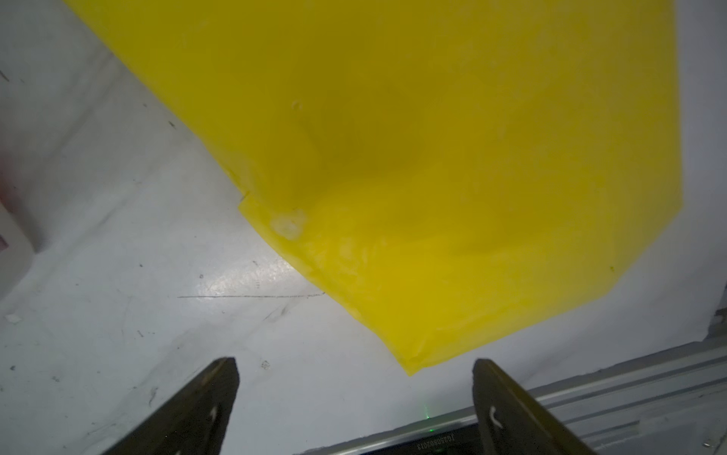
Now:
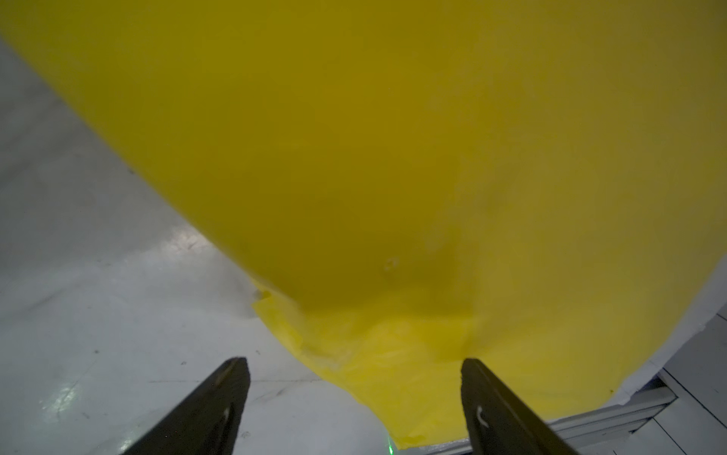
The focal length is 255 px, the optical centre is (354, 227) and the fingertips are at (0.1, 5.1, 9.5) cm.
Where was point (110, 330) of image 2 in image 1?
[147, 246]
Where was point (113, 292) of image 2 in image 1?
[145, 208]
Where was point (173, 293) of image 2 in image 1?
[184, 209]
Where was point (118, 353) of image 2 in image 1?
[155, 268]
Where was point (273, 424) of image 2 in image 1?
[287, 351]
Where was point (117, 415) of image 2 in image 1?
[162, 335]
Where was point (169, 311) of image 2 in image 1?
[184, 226]
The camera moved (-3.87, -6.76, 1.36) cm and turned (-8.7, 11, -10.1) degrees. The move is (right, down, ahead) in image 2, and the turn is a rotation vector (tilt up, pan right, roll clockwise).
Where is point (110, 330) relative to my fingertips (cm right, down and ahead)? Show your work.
In image 1: (147, 246)
Lens distortion: small
Corrected for the turn = (147, 246) rotated by (8.7, -11, 10.1) degrees = (50, 157)
Disparity in y = 157 - 330 = -173 px
Pixels from centre = 157 - 227 = -70 px
Depth = (focal length * move down - pixels from centre * move ahead) / disparity = (255 * (-6.76) - (-70) * 1.36) / (-173) = (-1723.8 - (-95.2)) / (-173) = -1628.6 / (-173) = 9.4 cm
Right of the camera ≈ -9.0 cm
Down from the camera ≈ 3.5 cm
From the fingertips = (right, down, depth) - fingertips = (-9.0, 3.5, 9.4) - (0.1, 5.1, 9.5) = (-9.1, -1.6, -0.1) cm
Is that point where the fingertips would close? no
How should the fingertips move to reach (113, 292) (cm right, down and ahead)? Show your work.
In image 1: (145, 208)
Lens distortion: small
Corrected for the turn = (145, 208) rotated by (8.7, -11, 10.1) degrees = (48, 108)
Disparity in y = 108 - 292 = -184 px
Pixels from centre = 108 - 227 = -119 px
Depth = (focal length * move down - pixels from centre * move ahead) / disparity = (255 * (-6.76) - (-119) * 1.36) / (-184) = (-1723.8 - (-161.84)) / (-184) = -1561.96 / (-184) = 8.5 cm
Right of the camera ≈ -8.1 cm
Down from the camera ≈ 2.0 cm
From the fingertips = (right, down, depth) - fingertips = (-8.1, 2.0, 8.5) - (0.1, 5.1, 9.5) = (-8.2, -3.1, -1.0) cm
Is that point where the fingertips would close? no
